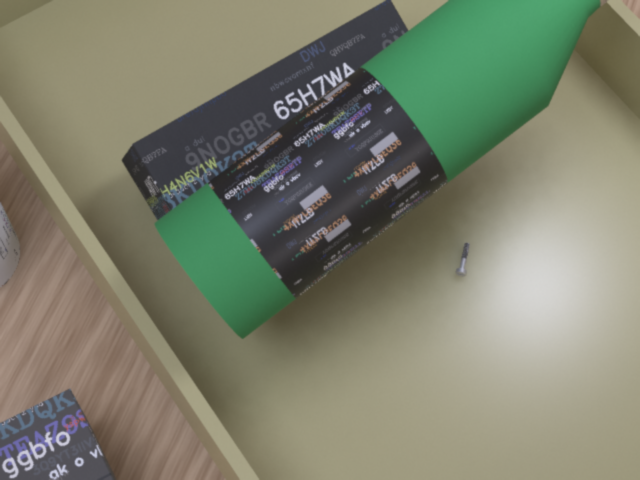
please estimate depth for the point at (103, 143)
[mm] 866
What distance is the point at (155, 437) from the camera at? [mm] 776
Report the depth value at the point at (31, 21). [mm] 912
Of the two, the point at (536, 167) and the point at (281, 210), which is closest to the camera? point at (281, 210)
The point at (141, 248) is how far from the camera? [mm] 831
